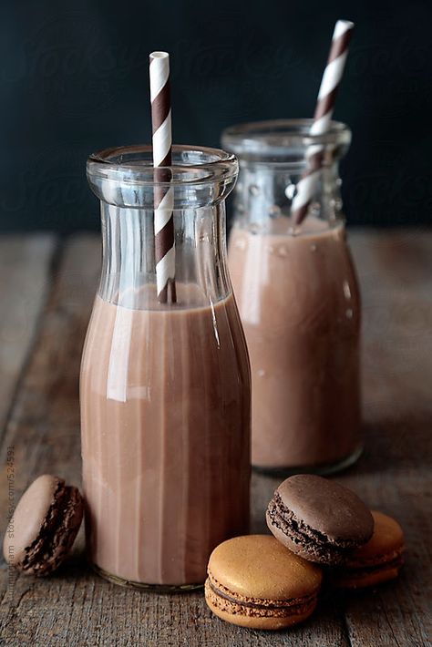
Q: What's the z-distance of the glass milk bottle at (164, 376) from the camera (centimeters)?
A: 47.7cm, roughly.
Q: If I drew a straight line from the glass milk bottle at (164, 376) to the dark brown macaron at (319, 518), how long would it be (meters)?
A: Looks like 0.069m.
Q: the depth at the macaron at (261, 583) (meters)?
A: Estimated at 0.464m.
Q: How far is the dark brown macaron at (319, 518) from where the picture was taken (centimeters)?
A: I'd estimate 47.2cm.
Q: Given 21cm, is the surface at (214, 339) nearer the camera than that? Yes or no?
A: no
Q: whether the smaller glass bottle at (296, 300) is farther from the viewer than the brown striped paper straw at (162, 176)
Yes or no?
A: yes
